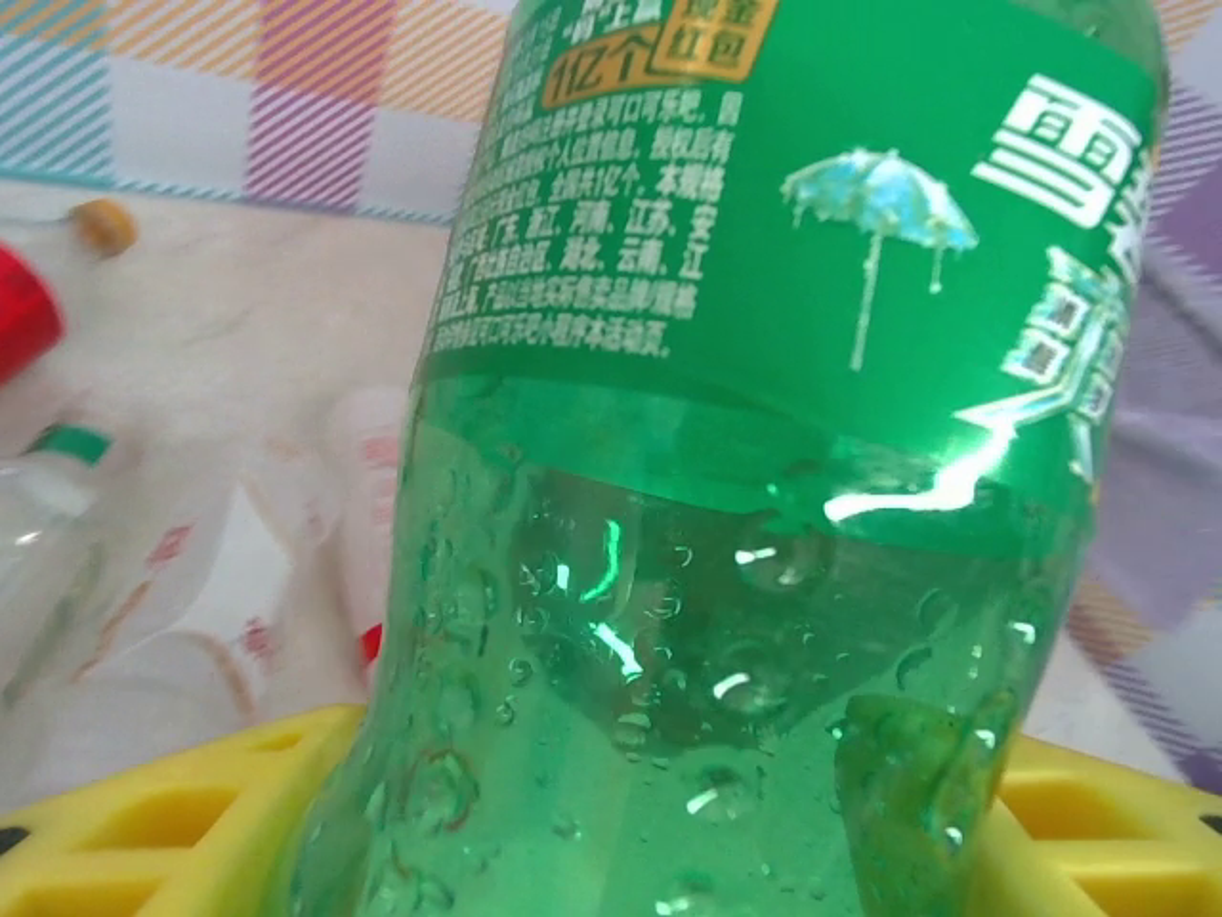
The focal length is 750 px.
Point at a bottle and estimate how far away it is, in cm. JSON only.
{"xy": [766, 377], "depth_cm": 6.2}
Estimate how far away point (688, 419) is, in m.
0.063
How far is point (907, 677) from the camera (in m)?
0.061
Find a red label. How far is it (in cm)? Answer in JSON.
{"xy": [31, 323], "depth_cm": 35.5}
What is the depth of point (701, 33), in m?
0.066
